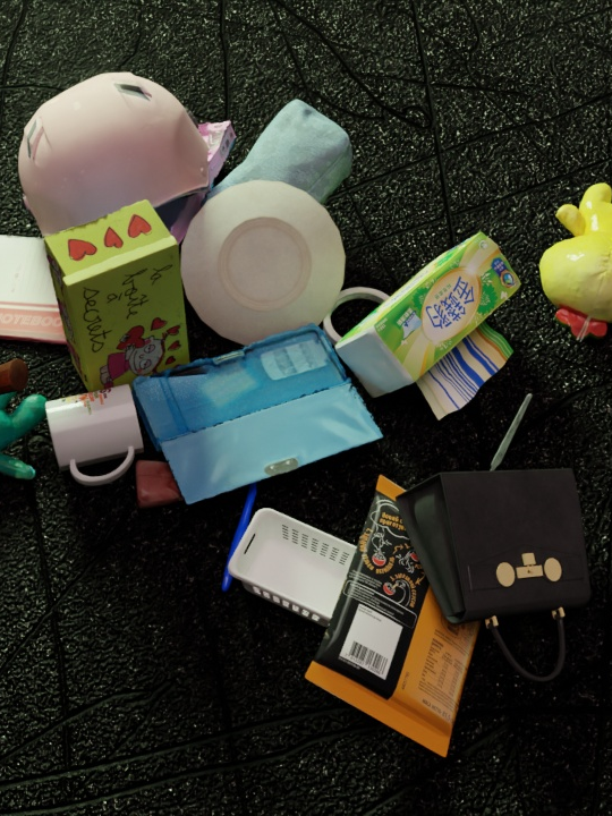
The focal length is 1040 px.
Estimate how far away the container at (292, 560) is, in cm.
103.2
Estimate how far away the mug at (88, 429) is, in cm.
109.6
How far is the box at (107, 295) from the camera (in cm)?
109.5
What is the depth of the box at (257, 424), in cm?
112.8
